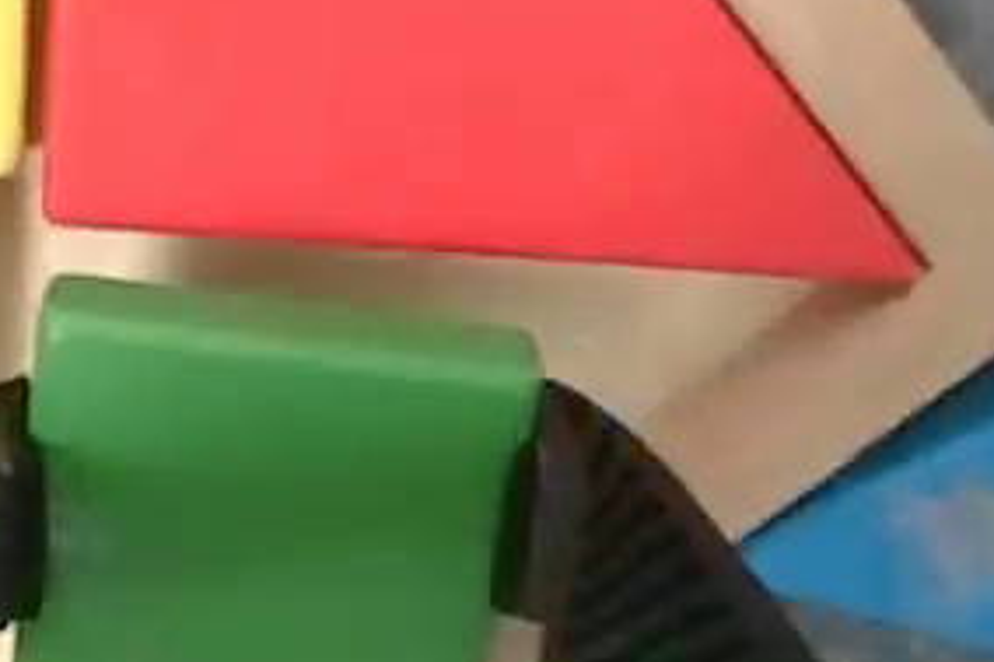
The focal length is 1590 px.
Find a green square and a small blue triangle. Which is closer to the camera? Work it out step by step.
Green square: at (274, 471), depth ≈ 11.0 cm
Small blue triangle: at (974, 530), depth ≈ 13.7 cm
Comparison: 11.0 < 13.7
Closer: green square
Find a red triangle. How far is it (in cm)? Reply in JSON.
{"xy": [376, 5], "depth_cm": 11.5}
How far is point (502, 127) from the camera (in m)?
0.119
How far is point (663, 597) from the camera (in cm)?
9.9
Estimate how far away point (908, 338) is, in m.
0.128
